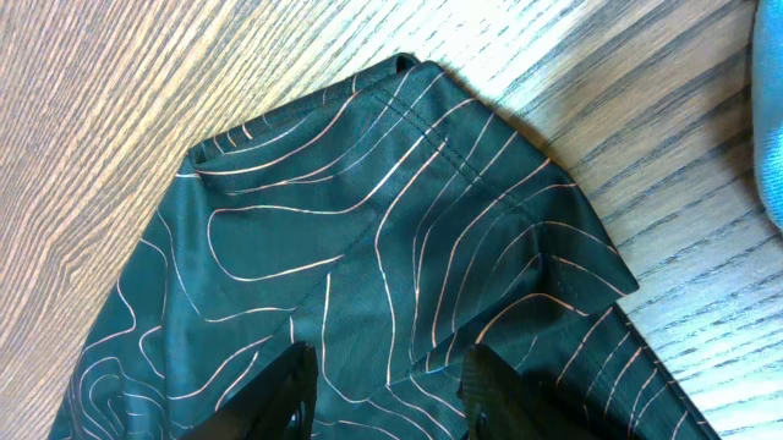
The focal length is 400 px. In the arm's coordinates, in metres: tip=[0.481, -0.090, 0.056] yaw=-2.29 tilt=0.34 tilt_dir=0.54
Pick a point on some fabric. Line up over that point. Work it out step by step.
Fabric: at (371, 230)
Where the gripper would land: (437, 265)
Gap right in the picture ≈ -0.026 m
Gap up in the picture ≈ 0.010 m
Picture right, in the arm's axes = (cos(yaw), sin(yaw)) = (cos(-2.29), sin(-2.29)) = (-0.659, -0.752)
Picture up, in the arm's axes = (-sin(yaw), cos(yaw)) = (0.752, -0.659)
Move = gap right * picture right + gap up * picture up = -0.026 * (-0.659, -0.752) + 0.010 * (0.752, -0.659) = (0.025, 0.013) m
Goal = tip + move = (0.481, -0.090) + (0.025, 0.013) = (0.506, -0.077) m
Distance to move = sqrt(0.025^2 + 0.013^2) = 0.028 m
Lined up to begin with (within 0.02 m)? 0.028 >= 0.02, so no
